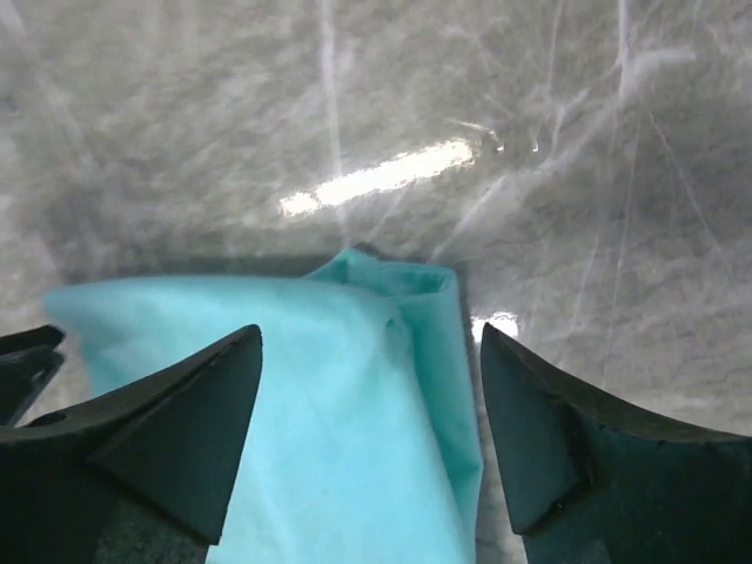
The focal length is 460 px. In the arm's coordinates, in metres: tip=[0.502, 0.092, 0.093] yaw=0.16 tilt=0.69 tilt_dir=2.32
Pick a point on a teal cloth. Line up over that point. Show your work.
Teal cloth: at (361, 464)
Going straight down, the gripper lands at: (437, 277)
Gap right in the picture: about -0.026 m
Gap up in the picture: about -0.092 m
Picture right, in the arm's axes = (cos(yaw), sin(yaw)) = (cos(0.16), sin(0.16)) = (0.987, 0.159)
Picture up, in the arm's axes = (-sin(yaw), cos(yaw)) = (-0.159, 0.987)
Move = gap right * picture right + gap up * picture up = -0.026 * (0.987, 0.159) + (-0.092) * (-0.159, 0.987) = (-0.011, -0.095) m
Target = tip + move = (0.502, 0.092) + (-0.011, -0.095) = (0.491, -0.003) m
Length of the move = sqrt((-0.011)^2 + (-0.095)^2) = 0.096 m
Lined up to begin with (within 0.02 m)? 0.096 >= 0.02, so no
